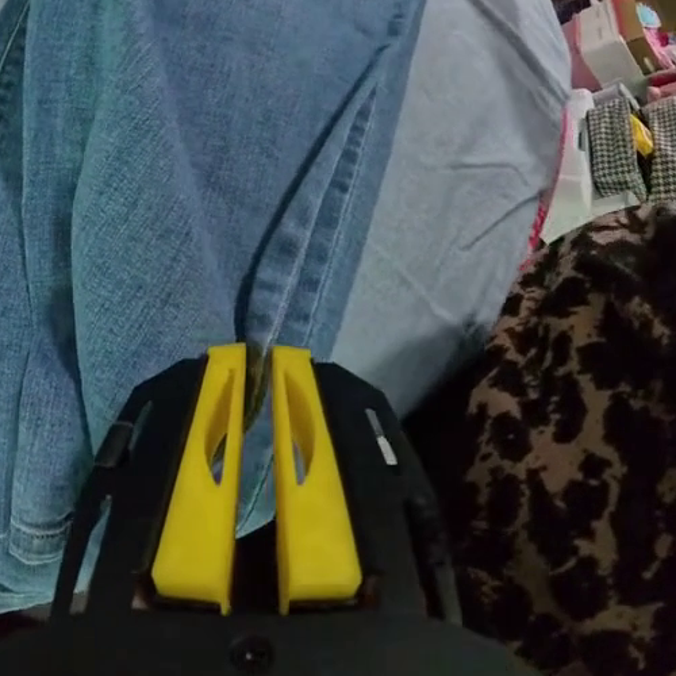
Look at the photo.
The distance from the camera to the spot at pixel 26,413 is 12.0 centimetres.
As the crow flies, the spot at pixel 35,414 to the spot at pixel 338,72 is 23.1 centimetres.
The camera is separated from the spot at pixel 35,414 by 12.2 centimetres.
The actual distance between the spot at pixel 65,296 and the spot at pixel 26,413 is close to 5.3 centimetres.
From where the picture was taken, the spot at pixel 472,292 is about 26.2 centimetres away.
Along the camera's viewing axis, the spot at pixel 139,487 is 6.7 centimetres out.
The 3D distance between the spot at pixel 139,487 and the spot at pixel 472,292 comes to 24.4 centimetres.
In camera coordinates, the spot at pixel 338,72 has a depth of 18.8 centimetres.
